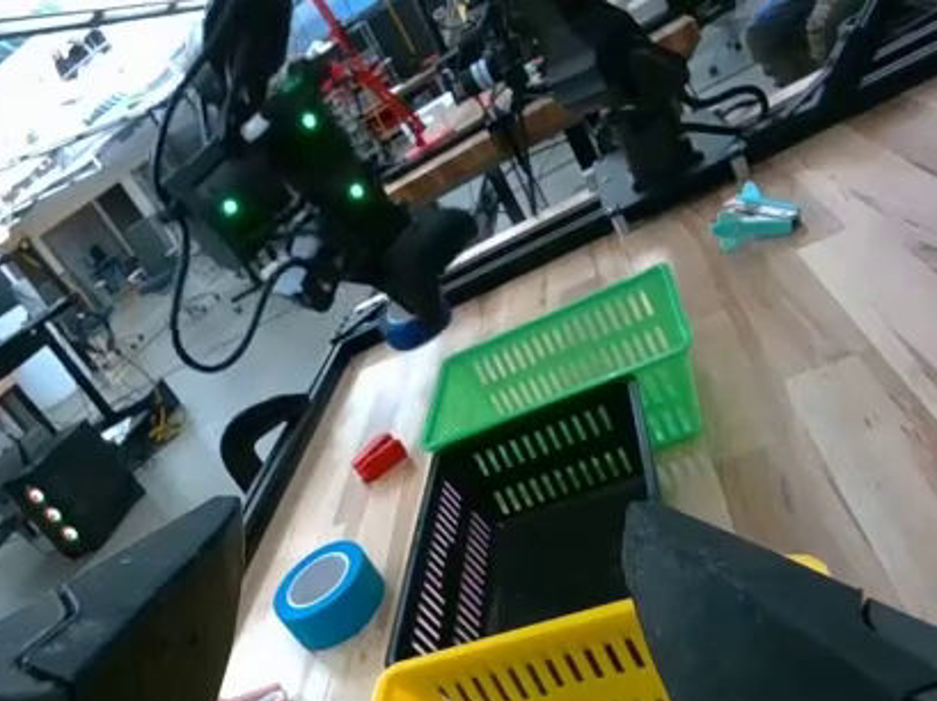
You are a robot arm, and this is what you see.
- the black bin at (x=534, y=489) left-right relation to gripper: right
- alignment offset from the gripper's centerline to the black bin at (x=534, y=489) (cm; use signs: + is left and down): -8, 12
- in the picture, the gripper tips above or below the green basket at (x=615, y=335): below
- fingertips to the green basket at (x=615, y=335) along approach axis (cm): 35
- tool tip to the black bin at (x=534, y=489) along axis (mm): 268
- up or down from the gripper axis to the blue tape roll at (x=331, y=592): down
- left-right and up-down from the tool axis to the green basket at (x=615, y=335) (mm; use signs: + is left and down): -137, 53
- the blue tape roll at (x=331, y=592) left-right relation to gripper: left
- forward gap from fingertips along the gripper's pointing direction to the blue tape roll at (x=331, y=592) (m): 0.25
